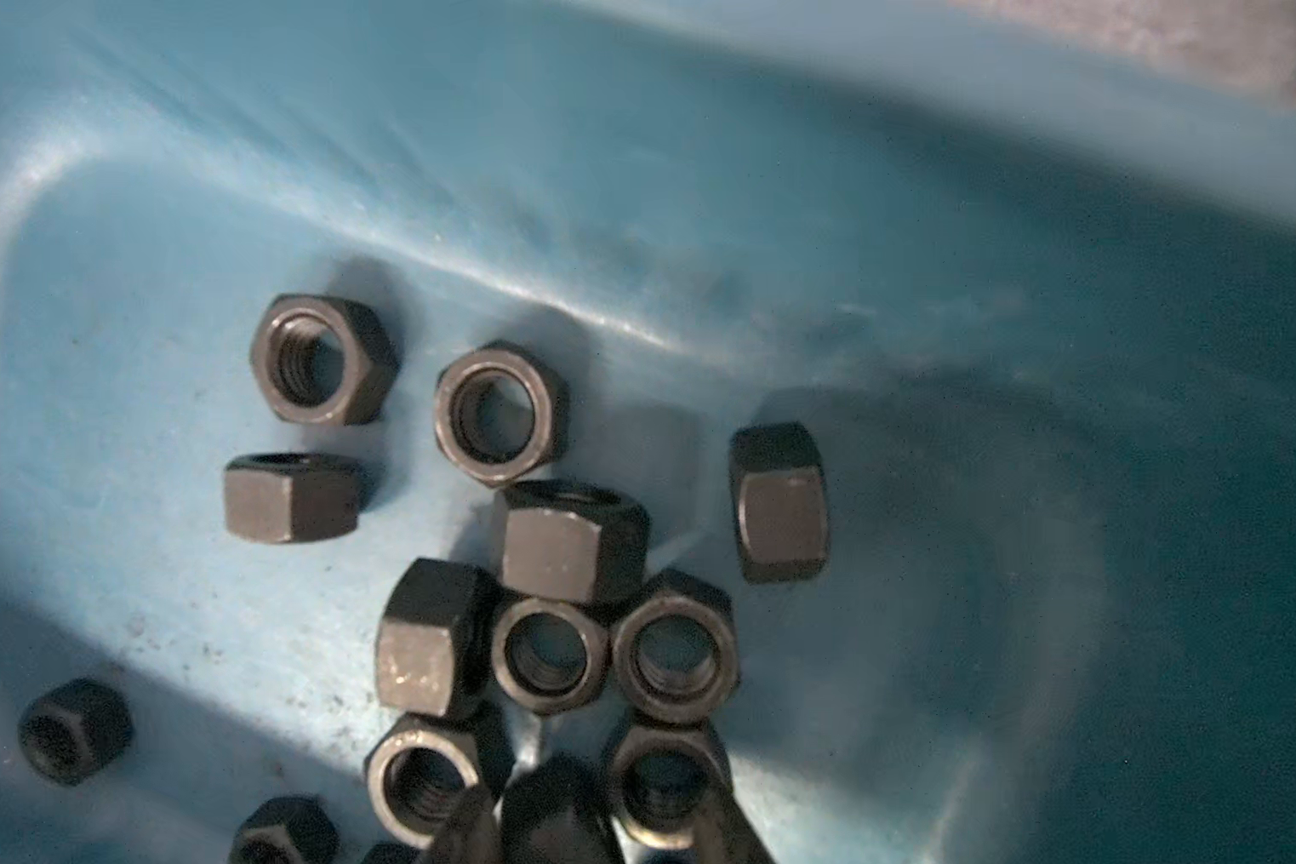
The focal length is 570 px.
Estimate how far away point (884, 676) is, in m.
0.097
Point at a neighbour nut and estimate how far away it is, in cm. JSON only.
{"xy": [322, 352], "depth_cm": 10.4}
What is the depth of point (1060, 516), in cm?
9.0
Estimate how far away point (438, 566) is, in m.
0.097
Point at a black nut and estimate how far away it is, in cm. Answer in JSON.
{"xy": [282, 849], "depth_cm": 11.5}
